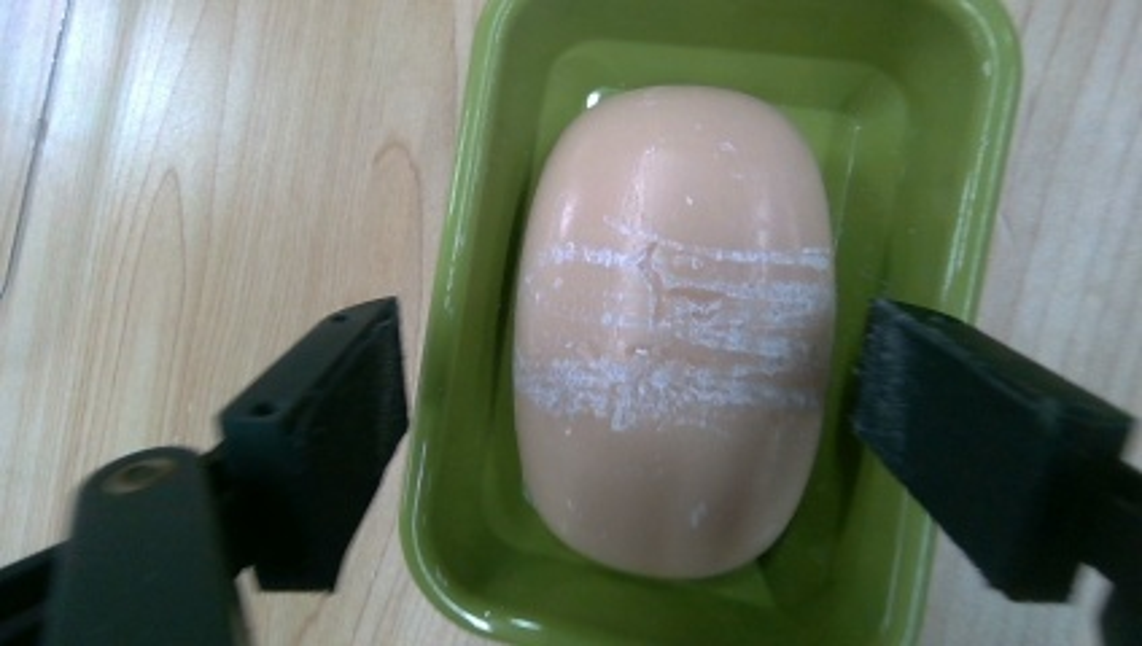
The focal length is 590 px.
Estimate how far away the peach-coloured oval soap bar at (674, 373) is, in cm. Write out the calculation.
Actual span ≈ 8.7 cm
Opposite edges: (674, 87), (674, 574)
Span in pixels = 574 − 87 = 487 px
Distance = focal length × actual span ÷ span in pixels = 590 × 8.7 ÷ 487 = 10.5 cm
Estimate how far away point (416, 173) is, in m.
0.144
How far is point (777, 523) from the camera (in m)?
0.103
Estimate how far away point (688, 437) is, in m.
0.098
